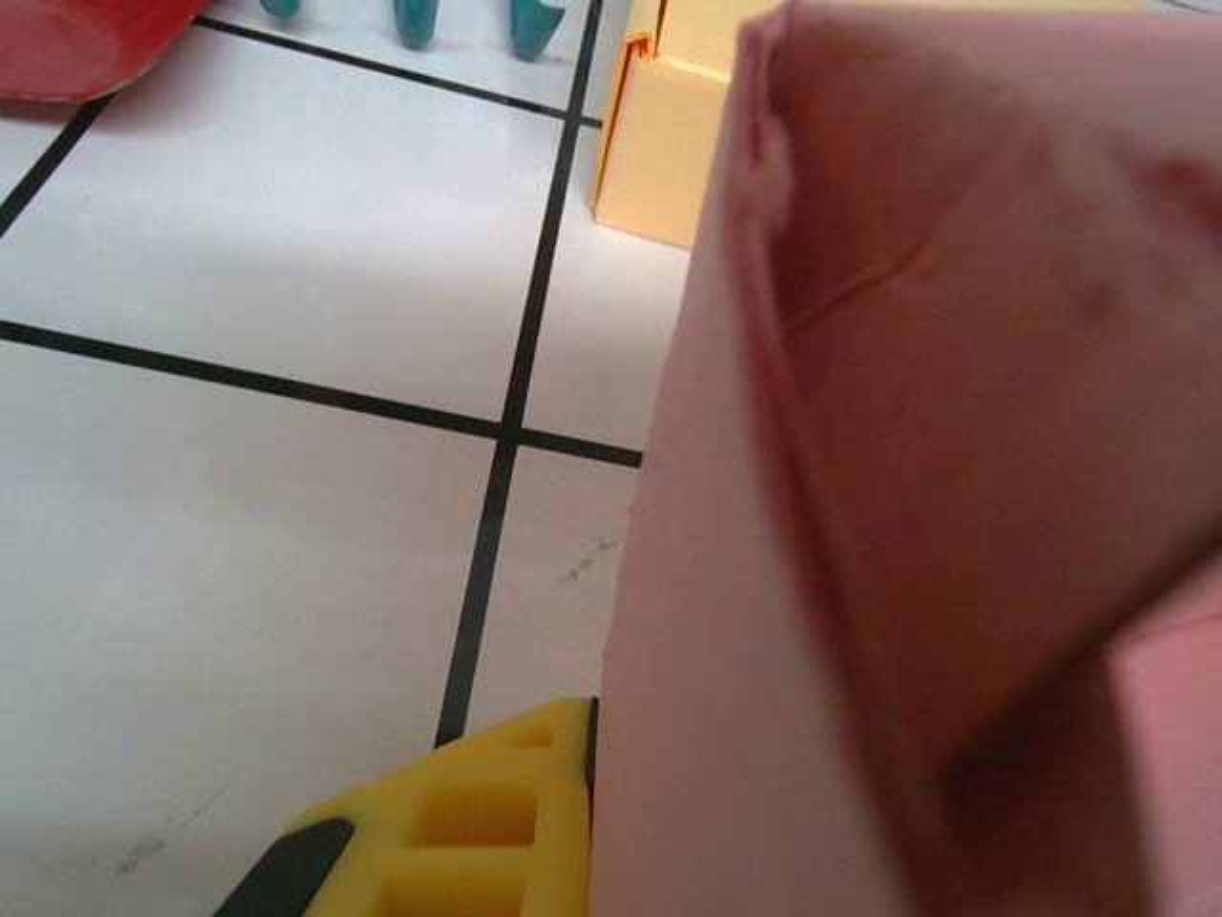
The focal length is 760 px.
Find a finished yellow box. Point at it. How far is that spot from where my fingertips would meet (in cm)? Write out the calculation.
Where the fingertips would meet: at (618, 737), depth ≈ 9.4 cm
Finished yellow box: at (676, 52), depth ≈ 14.5 cm
Forward = object depth − fingertip depth = 14.5 − 9.4 = 5.1 cm
Right of the fingertips ≈ 1.2 cm
Down from the fingertips ≈ -11.3 cm
Total distance = √(forward² + right² + down²) = √(5.1² + 1.2² + (-11.3)²) = 12.5 cm
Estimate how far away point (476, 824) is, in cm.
7.2
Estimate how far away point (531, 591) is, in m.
0.125
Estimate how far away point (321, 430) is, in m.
0.131
